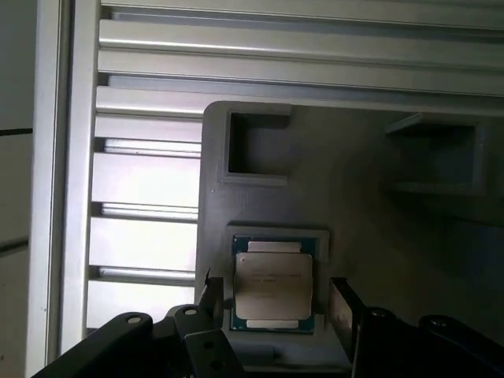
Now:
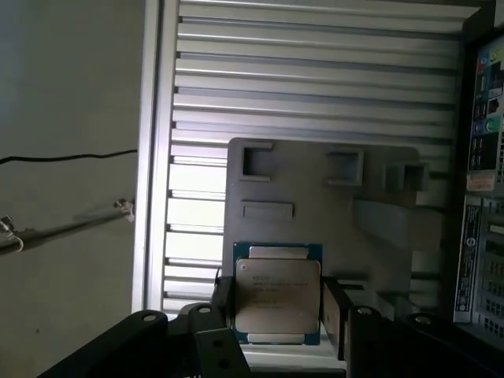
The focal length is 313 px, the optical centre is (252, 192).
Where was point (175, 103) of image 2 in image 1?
[101, 39]
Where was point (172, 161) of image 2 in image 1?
[99, 149]
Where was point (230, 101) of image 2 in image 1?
[206, 33]
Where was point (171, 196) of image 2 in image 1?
[99, 213]
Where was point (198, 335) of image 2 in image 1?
on the gripper
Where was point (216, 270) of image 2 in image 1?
hidden
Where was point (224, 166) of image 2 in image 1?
[197, 157]
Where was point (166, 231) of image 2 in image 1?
[91, 278]
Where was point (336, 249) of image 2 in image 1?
[410, 314]
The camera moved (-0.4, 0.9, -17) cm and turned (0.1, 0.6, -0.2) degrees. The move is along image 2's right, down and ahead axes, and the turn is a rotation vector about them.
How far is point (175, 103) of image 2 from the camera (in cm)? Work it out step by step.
In image 1: (101, 39)
Lens distortion: small
With the camera's turn undone = (101, 39) rotated by (-0.1, -0.6, 0.2) degrees = (98, 38)
Shift in x = 98 - 175 = -77 px
Pixels from centre = 98 - 252 = -154 px
Depth = (focal length * move right - pixels from centre * move ahead) / shift = (313 * (-0.4) - (-154) * (-17)) / (-77) = (-125.2 - 2618) / (-77) = -2743.2 / (-77) = 35.6 cm
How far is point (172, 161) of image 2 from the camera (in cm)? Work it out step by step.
In image 1: (99, 149)
Lens distortion: small
With the camera's turn undone = (99, 149) rotated by (-0.1, -0.6, 0.2) degrees = (95, 149)
Shift in x = 95 - 172 = -77 px
Pixels from centre = 95 - 252 = -157 px
Depth = (focal length * move right - pixels from centre * move ahead) / shift = (313 * (-0.4) - (-157) * (-17)) / (-77) = (-125.2 - 2669) / (-77) = -2794.2 / (-77) = 36.3 cm
